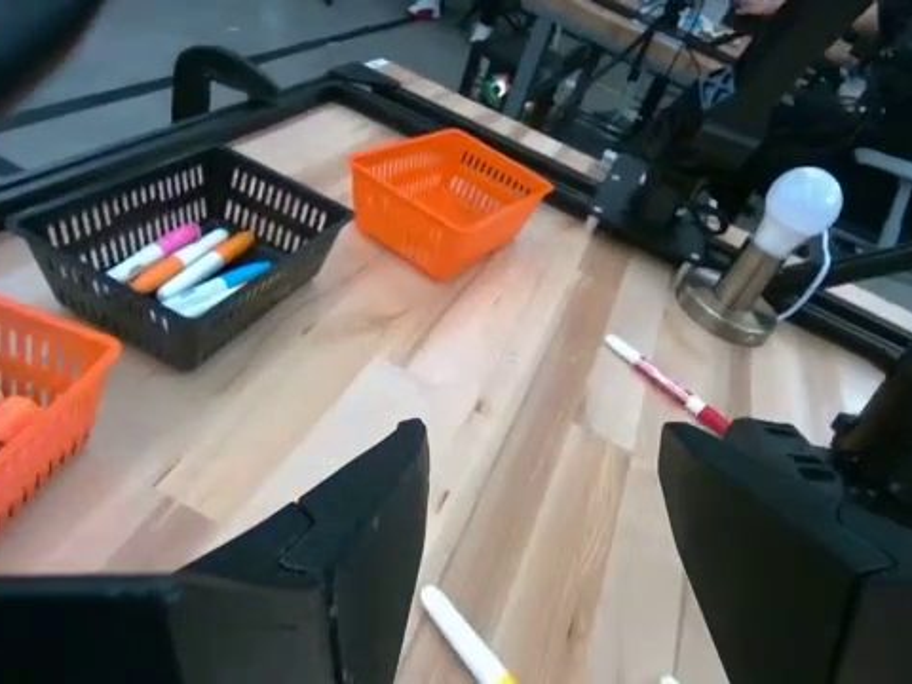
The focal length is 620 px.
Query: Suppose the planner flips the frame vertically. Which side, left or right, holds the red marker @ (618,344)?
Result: Right.
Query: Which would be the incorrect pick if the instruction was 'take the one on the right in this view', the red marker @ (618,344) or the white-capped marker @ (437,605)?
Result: The white-capped marker.
